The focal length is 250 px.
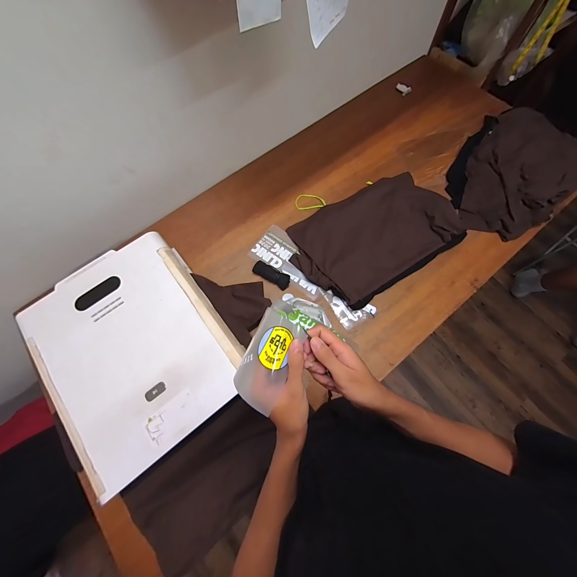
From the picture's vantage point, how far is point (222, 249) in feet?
2.951

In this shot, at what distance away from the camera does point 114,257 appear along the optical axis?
26.97 inches

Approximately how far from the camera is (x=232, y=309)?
75.2 cm

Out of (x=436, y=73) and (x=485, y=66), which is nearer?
(x=485, y=66)

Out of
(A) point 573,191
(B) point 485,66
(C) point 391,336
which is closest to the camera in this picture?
(C) point 391,336

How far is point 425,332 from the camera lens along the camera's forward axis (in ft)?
2.593

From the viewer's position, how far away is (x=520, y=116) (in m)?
0.976

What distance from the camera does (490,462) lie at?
340 mm

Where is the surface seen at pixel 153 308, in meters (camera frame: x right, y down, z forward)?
(-0.346, 0.052, 0.648)

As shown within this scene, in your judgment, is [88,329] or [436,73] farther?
[436,73]

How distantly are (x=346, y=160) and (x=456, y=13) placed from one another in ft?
2.908

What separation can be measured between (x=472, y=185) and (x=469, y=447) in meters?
0.915

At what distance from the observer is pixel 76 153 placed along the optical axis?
73.2 cm

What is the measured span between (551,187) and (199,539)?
4.903ft

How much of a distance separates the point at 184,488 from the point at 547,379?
6.625ft

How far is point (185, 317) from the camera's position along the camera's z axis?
2.079ft

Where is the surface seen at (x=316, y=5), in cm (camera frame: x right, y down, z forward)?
(4.7, -48.0, 43.0)

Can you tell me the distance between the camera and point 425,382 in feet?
4.879

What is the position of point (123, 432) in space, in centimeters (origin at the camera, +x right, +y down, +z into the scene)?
(-35.7, 31.1, 54.8)

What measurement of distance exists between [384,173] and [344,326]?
2.057 feet

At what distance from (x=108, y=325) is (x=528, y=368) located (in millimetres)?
2130

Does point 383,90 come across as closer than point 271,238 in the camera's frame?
No

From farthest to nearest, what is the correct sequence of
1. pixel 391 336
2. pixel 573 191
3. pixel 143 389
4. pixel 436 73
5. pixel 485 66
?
pixel 436 73 > pixel 485 66 > pixel 573 191 > pixel 391 336 > pixel 143 389
